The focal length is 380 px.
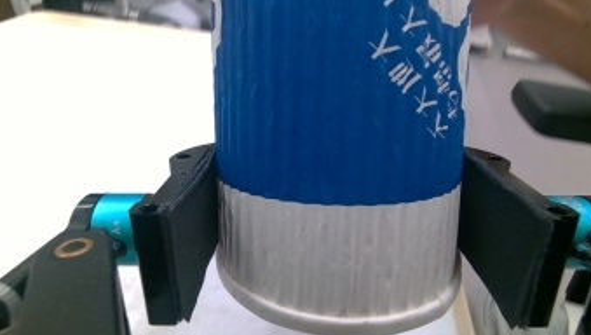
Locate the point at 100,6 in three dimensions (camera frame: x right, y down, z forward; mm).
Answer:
(-1324, -1095, 2547)

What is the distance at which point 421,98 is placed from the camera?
0.234ft

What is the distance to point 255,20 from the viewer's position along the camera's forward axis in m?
0.071

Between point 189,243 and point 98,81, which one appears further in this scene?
point 98,81

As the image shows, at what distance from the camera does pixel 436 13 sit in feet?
0.222

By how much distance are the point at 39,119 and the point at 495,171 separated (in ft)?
1.184

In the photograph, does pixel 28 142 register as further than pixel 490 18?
Yes

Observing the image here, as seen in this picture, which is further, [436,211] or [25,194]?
[25,194]

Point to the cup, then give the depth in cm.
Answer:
[335, 116], 7.1 cm

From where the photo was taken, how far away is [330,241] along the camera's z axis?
76mm

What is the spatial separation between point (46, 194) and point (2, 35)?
0.368 m

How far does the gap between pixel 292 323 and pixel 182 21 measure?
1975mm

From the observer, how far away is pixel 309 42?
0.225ft

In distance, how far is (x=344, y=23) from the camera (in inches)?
2.62

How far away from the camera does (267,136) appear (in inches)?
2.97

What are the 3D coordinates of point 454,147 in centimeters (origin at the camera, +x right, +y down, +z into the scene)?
(3.4, -0.4, 8.0)

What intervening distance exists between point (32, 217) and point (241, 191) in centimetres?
21.3

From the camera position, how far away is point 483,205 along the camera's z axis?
85 mm
